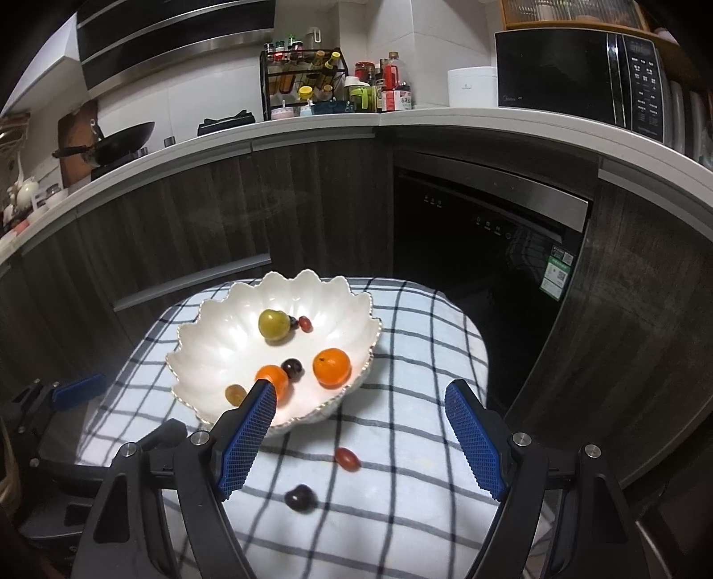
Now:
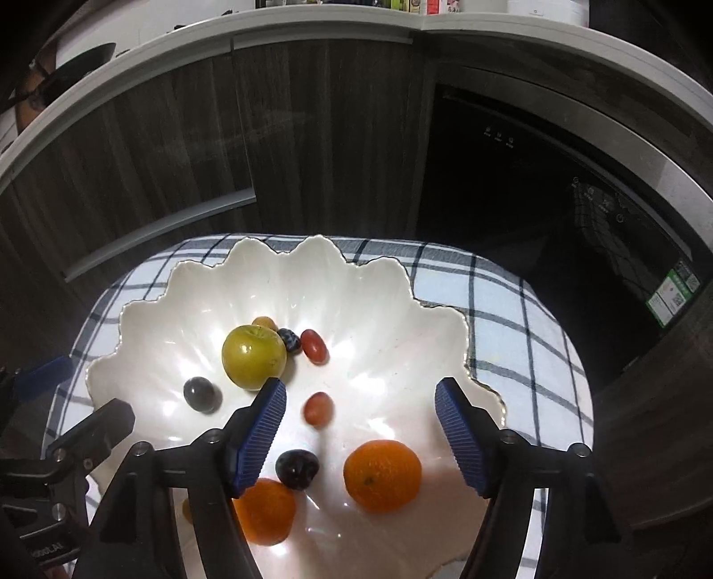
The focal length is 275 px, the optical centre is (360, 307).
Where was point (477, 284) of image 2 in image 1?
[403, 294]
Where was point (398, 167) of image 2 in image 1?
[374, 234]
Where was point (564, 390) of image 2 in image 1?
[457, 343]
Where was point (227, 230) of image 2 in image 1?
hidden
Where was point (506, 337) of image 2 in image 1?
[416, 318]
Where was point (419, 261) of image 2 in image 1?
[369, 286]
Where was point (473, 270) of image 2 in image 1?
[402, 288]
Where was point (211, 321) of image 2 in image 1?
[251, 314]
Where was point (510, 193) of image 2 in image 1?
[445, 240]
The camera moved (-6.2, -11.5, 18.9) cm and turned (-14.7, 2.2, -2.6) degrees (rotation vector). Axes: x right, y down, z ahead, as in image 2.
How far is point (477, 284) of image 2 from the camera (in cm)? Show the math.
In image 1: (403, 294)
Lens distortion: too large to triangulate
Estimated depth ≈ 26.8 cm
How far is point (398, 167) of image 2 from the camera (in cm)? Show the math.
In image 1: (374, 234)
Lens distortion: too large to triangulate
Estimated depth ≈ 61.2 cm
